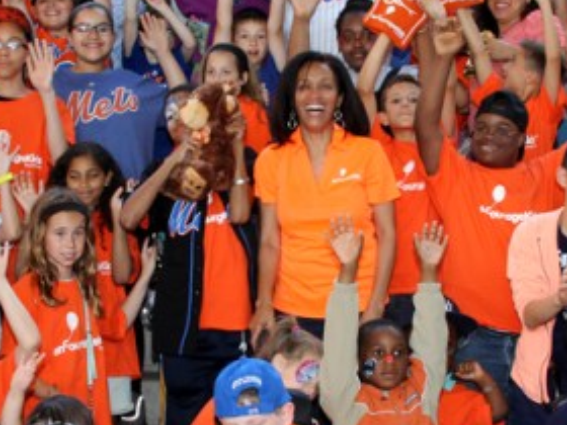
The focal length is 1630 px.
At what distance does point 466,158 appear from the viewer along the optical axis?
7172mm

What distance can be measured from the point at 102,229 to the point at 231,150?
2.58ft

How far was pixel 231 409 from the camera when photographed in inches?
193

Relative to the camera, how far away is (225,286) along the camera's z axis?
6.81 metres

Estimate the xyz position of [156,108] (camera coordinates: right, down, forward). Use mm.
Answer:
(-611, -503, 7894)

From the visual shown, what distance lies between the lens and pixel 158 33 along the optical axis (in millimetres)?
8168

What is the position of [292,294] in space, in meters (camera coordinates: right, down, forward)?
(0.04, 0.33, 6.63)

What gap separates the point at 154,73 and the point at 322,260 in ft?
7.64

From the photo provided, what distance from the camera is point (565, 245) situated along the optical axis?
6.14m

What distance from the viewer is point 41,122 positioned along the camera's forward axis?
25.0ft

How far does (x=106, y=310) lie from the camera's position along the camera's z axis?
6923mm

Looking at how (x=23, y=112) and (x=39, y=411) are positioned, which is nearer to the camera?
(x=39, y=411)

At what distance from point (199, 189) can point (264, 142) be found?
39.2 inches

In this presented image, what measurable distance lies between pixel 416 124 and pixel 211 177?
0.91 metres

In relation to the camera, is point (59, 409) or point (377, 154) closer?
point (59, 409)

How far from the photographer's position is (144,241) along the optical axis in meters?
7.15

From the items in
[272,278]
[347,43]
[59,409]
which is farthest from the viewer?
[347,43]

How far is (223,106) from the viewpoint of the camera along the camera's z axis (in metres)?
6.66

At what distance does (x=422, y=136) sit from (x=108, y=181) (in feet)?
4.60

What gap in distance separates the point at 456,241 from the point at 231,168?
0.98 m

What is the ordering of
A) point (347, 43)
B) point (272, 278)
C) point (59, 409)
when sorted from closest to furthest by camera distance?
point (59, 409) → point (272, 278) → point (347, 43)

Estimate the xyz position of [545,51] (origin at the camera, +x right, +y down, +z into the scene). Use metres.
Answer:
(1.23, -0.75, 7.61)

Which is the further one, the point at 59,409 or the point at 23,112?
the point at 23,112
